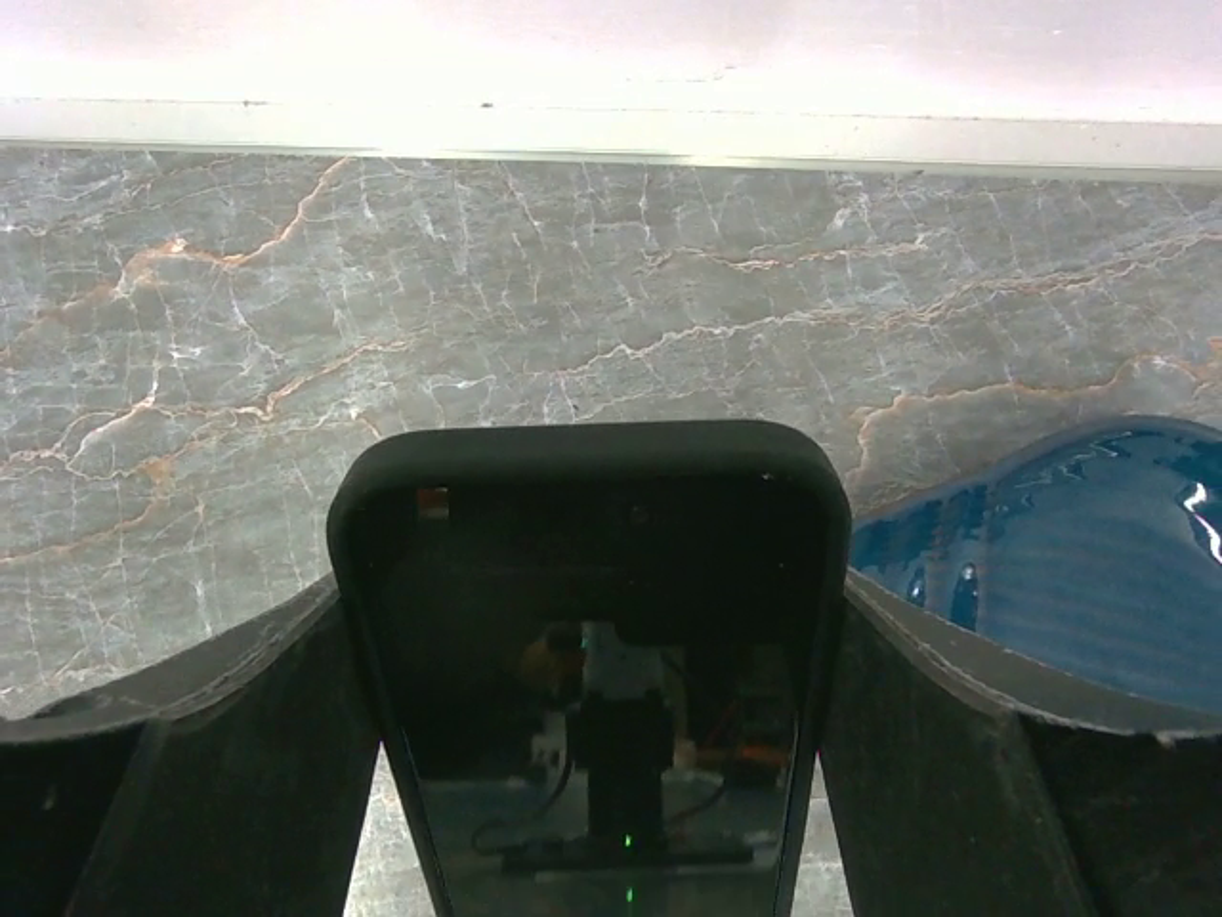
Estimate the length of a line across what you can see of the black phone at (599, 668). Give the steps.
True size: about 6.8 cm
Opposite edges: (365, 668), (829, 668)
Apparent size = 829 - 365 = 464 px
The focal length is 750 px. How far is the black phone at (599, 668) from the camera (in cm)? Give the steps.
Depth = focal length * true size / apparent size = 750 * 6.8 / 464 = 11.0 cm
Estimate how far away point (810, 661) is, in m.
0.111
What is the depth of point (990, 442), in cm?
27.4
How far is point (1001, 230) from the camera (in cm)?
29.0
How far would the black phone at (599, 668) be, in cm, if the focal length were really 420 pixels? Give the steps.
Depth = focal length * true size / apparent size = 420 * 6.8 / 464 = 6.2 cm
